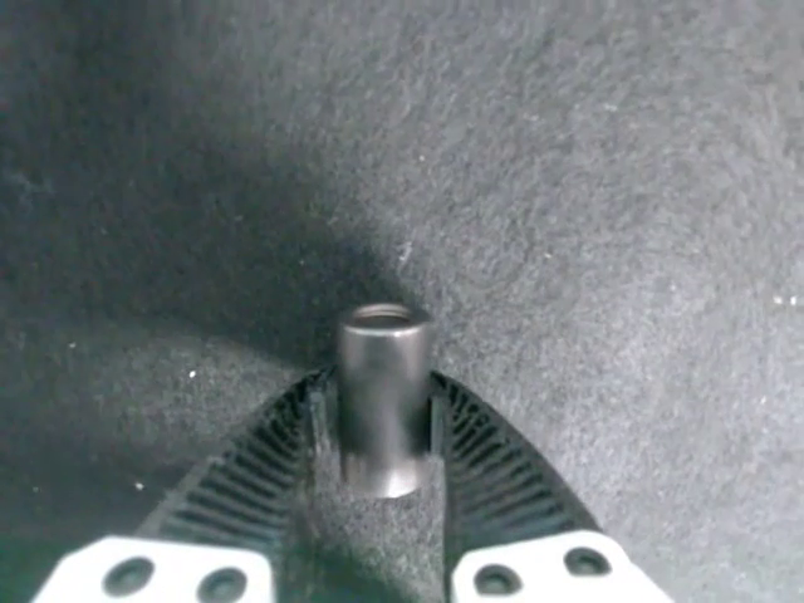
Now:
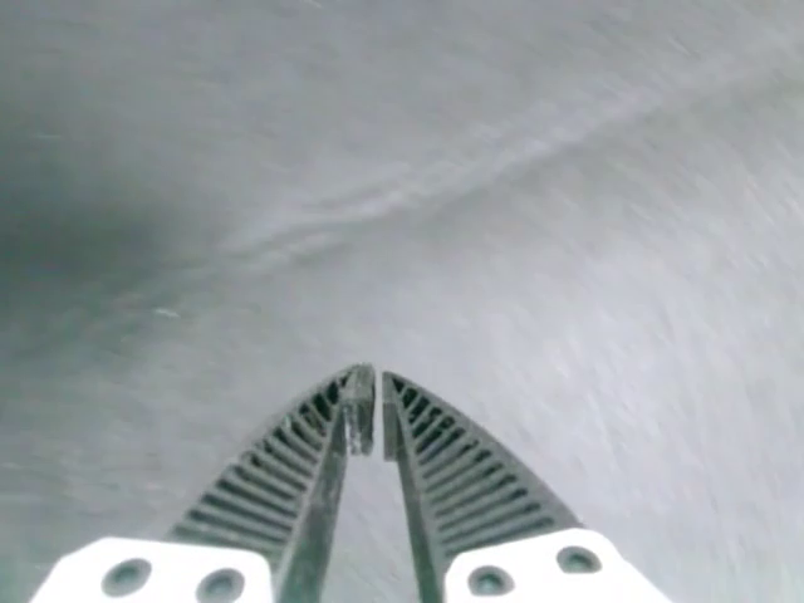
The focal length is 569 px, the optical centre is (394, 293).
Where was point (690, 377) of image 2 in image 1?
out of view
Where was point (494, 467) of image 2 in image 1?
on the gripper
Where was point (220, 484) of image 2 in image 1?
on the gripper
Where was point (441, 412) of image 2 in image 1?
on the gripper
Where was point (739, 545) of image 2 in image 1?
out of view
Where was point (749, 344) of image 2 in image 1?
out of view
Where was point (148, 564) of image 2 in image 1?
on the gripper
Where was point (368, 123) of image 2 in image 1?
out of view
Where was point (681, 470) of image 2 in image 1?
out of view
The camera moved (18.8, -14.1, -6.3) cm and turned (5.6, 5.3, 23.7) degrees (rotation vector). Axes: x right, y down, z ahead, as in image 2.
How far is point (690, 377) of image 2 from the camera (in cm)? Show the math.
Match in image 1: out of view, so can't triangulate
Estimated depth ≈ 24.7 cm
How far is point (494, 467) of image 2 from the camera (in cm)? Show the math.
Match in image 1: it moves with the camera, so can't triangulate
Estimated depth ≈ 9.7 cm
